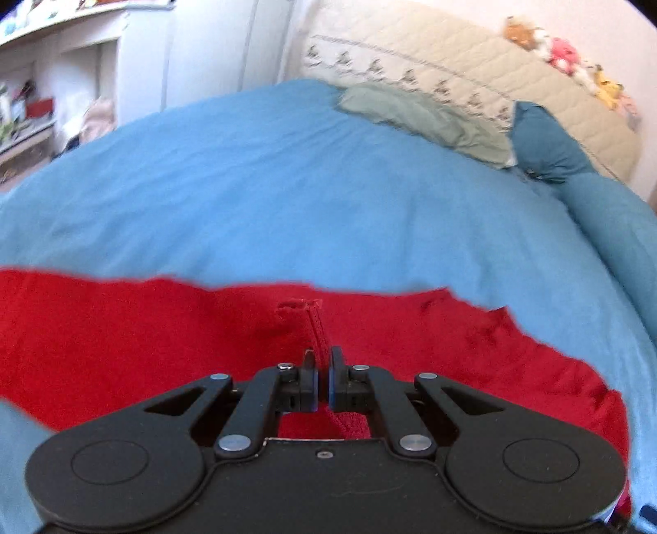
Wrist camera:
Operator: What distance separates the point at (74,380) from the camera (mm)? Leave out the unit.
Robot: 148
Operator: What distance separates the point at (432,146) from the camera (mm)? Leave out the unit.
Robot: 810
Operator: What distance separates the point at (575,338) from the camera (mm)? Leave out the unit.
Robot: 325
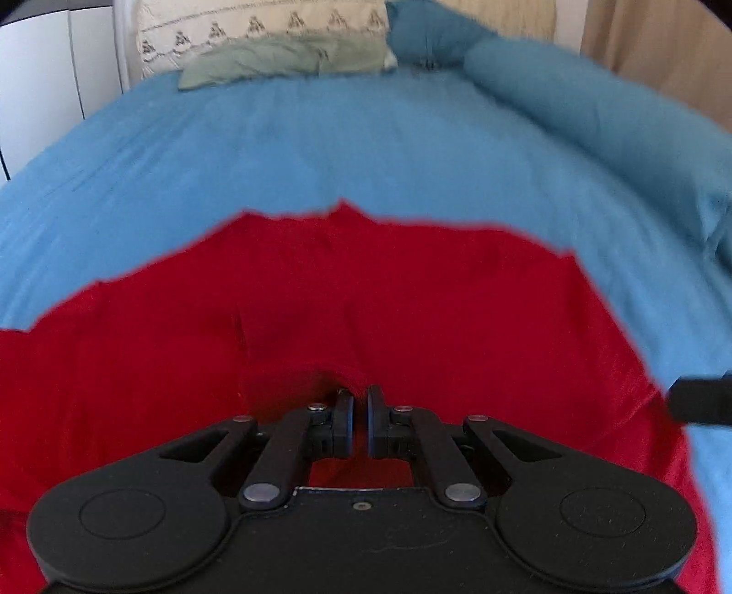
Operator: What distance separates the point at (654,373) from the camera (mm)? Leave out the unit.
Robot: 194
Operator: What distance separates the point at (332,539) from the camera (mm)? Leave out the unit.
Robot: 49
Operator: What distance separates the point at (296,495) from the camera (mm)? Leave out the unit.
Robot: 61
